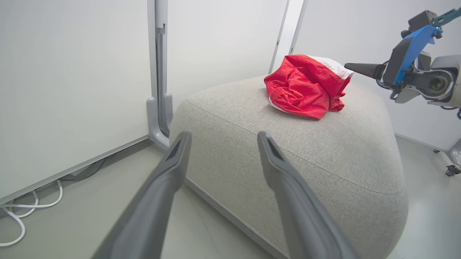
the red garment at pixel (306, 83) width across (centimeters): 20.1
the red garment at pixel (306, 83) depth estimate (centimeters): 41.3
